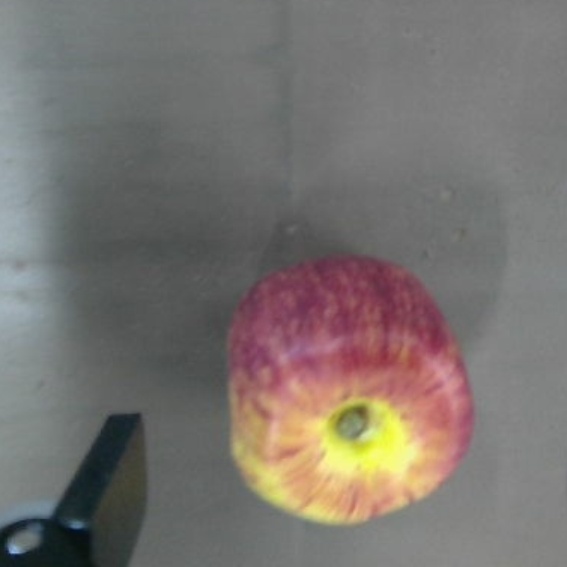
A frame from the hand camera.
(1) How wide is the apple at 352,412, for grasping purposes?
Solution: 6.1 centimeters
